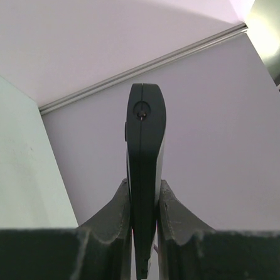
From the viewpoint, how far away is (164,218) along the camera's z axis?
0.086m

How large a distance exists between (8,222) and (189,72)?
83.2 centimetres

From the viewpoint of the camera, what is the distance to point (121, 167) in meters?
0.962

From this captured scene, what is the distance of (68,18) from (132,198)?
664 mm

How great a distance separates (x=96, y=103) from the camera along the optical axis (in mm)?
1028

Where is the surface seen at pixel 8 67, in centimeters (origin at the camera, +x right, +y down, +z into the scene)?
(-38.1, -20.9, 72.8)

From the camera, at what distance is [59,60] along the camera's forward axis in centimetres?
78.1

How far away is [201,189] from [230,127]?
0.884 ft

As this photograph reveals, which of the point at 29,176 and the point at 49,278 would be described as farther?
the point at 29,176

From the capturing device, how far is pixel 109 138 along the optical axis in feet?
3.251

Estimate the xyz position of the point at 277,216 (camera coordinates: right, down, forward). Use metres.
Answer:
(0.507, 0.283, 0.870)

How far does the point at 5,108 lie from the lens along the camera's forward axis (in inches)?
27.90

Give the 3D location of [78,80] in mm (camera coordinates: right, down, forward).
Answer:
(-230, -221, 929)

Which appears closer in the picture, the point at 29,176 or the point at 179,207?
the point at 179,207

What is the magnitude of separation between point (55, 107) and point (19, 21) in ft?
1.491

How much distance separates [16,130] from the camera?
72.1cm

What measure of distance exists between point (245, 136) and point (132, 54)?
53.5cm

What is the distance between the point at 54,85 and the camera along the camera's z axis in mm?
900

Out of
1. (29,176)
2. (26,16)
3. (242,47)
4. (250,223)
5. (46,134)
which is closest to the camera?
(26,16)

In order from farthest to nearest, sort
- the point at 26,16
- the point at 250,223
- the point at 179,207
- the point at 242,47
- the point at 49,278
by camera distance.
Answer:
1. the point at 242,47
2. the point at 250,223
3. the point at 26,16
4. the point at 179,207
5. the point at 49,278

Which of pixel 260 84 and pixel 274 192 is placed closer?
pixel 274 192

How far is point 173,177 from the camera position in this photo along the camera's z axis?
93.4 cm

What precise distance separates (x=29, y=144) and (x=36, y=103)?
0.879 feet
